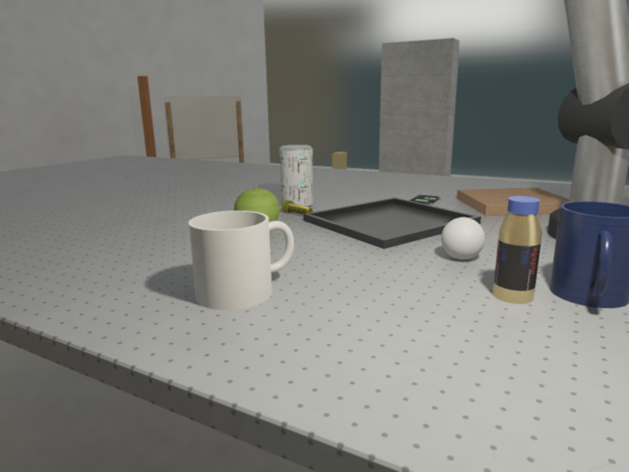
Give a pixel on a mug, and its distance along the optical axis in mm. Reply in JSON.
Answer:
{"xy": [585, 255], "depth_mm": 476}

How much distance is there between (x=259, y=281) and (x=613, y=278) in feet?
1.19

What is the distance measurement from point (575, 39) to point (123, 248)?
0.70 metres

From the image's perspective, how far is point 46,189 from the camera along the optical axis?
1.19 meters

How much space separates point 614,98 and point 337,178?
746 mm

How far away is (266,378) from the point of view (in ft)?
1.21

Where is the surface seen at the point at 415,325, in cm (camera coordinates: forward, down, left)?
(45.2, 8.7, -9.8)

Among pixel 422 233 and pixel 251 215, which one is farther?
pixel 422 233

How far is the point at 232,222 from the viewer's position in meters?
0.55

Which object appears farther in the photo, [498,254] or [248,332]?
[498,254]

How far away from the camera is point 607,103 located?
24.46 inches

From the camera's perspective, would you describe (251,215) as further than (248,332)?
Yes

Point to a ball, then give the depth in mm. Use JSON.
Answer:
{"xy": [463, 238], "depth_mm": 601}

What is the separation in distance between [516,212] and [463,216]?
0.35 meters

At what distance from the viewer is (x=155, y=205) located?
987 millimetres

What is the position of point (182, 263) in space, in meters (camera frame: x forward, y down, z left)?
(0.635, 0.037, 0.182)

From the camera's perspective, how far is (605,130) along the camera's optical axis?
0.63m

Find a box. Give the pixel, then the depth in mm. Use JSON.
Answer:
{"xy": [499, 199], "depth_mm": 899}

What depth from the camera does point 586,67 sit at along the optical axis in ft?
2.06

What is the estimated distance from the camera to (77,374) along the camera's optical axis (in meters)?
1.47
